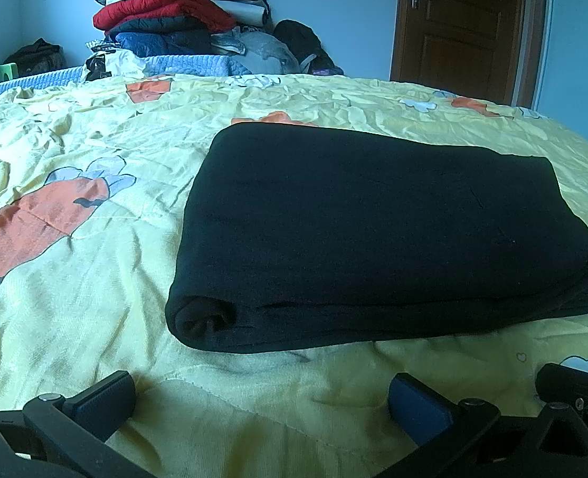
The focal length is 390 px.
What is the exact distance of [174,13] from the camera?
1.533m

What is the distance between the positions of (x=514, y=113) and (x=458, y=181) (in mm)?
549

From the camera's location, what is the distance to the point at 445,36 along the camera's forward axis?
2.125m

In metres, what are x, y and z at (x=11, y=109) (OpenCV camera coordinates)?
(-0.493, -0.249, 0.541)

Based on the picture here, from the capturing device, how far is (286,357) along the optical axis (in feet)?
0.502

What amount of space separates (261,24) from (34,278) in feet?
7.016

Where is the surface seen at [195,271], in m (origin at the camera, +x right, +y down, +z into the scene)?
(-0.040, 0.013, 0.156)

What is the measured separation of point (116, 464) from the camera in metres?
0.060

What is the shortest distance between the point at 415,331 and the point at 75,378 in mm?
146

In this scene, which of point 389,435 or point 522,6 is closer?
point 389,435

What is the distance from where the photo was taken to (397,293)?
0.523 ft

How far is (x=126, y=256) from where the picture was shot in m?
0.207

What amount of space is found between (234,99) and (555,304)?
0.486 m

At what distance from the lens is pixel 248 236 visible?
0.185 m

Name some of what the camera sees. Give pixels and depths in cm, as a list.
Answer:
- folded black pants [382,237]: 19.4 cm

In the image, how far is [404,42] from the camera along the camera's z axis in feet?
7.147

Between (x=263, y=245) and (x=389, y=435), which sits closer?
(x=389, y=435)

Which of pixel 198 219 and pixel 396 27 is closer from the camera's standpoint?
pixel 198 219
